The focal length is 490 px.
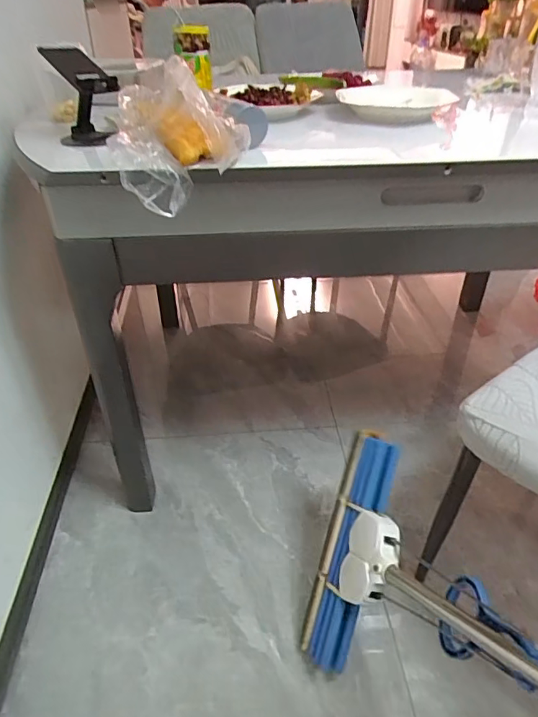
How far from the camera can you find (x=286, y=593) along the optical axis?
91.4cm

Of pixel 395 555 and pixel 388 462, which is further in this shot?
pixel 388 462

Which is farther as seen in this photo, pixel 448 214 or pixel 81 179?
pixel 448 214

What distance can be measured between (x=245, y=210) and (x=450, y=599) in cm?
57.8

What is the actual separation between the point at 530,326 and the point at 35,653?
5.133 feet

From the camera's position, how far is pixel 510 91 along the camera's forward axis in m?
1.010

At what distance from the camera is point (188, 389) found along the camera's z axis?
133.3 cm

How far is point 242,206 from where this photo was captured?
0.660 metres

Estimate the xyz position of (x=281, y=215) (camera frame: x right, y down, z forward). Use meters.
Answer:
(0.017, -0.198, 0.678)

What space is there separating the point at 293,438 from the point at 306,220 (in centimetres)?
65.6

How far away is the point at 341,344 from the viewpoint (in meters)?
1.545

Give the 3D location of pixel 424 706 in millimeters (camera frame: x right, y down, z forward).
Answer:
(245, 546, 782)

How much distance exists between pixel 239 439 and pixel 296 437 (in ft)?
0.458

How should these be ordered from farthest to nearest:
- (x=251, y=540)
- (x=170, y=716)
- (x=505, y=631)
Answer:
1. (x=251, y=540)
2. (x=170, y=716)
3. (x=505, y=631)

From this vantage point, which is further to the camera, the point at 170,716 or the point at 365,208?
the point at 170,716

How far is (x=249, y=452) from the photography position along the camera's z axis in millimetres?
1179

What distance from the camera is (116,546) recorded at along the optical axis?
995 mm

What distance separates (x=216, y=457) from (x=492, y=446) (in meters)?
0.680

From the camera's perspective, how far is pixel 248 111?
65.0 centimetres

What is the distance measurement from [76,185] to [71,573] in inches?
28.71

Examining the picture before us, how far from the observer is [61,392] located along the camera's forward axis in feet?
3.333

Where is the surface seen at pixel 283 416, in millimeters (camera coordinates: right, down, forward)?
(36, 150, 1267)

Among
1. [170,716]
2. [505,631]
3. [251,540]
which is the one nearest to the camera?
[505,631]
